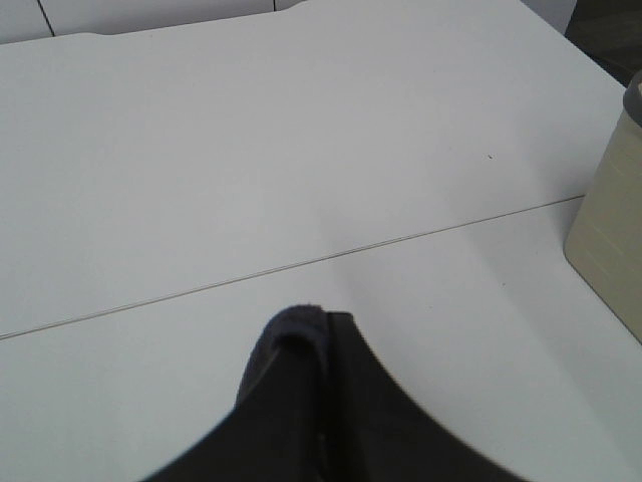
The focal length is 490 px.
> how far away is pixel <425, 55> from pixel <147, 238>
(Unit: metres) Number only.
0.530
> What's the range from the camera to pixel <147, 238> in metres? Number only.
0.579
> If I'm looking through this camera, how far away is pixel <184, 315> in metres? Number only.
0.510
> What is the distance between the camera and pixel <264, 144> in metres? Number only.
0.683
